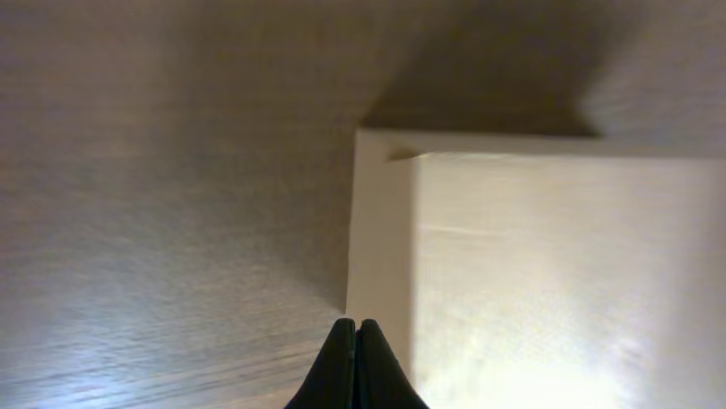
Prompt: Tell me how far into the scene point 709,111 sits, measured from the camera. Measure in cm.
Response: 28.9

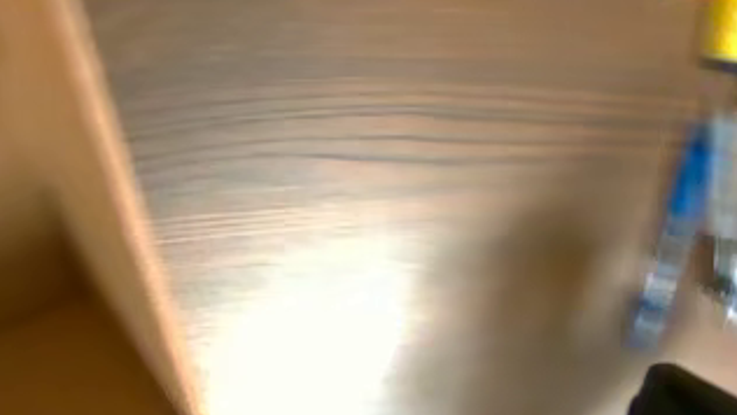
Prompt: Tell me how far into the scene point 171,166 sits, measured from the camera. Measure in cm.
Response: 27.2

